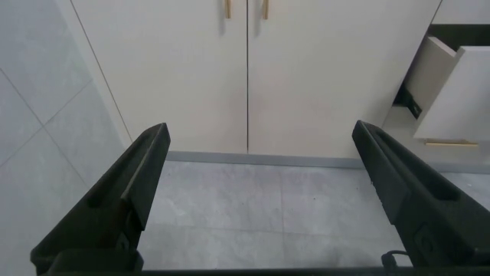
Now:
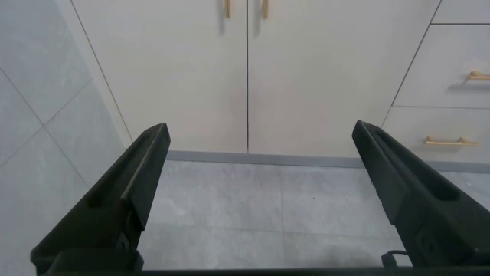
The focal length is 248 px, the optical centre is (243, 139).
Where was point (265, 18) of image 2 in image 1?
[265, 18]
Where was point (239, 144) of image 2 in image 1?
[238, 145]
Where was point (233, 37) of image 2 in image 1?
[233, 38]
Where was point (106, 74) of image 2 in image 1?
[106, 75]
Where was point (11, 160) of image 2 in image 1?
[11, 161]
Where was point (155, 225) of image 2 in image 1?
[155, 226]
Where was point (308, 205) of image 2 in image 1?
[309, 206]
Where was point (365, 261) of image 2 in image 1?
[365, 262]
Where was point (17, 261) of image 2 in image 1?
[16, 262]
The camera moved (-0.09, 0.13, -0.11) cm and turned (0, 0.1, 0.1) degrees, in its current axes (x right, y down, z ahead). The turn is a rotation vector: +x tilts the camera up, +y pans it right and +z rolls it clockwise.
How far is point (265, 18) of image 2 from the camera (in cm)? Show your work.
Match in image 1: (265, 18)
Lens distortion: small
With the camera's turn undone = (265, 18) rotated by (0, -0.1, -0.1) degrees = (264, 18)
Shift in x = 264 - 265 = -1 px, too small to triangulate
Depth ≈ 55.0 cm
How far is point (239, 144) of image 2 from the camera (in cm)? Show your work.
Match in image 1: (238, 145)
Lens distortion: small
With the camera's turn undone = (238, 145) rotated by (0, -0.1, -0.1) degrees = (238, 145)
Shift in x = 238 - 239 = -1 px, too small to triangulate
Depth ≈ 86.3 cm
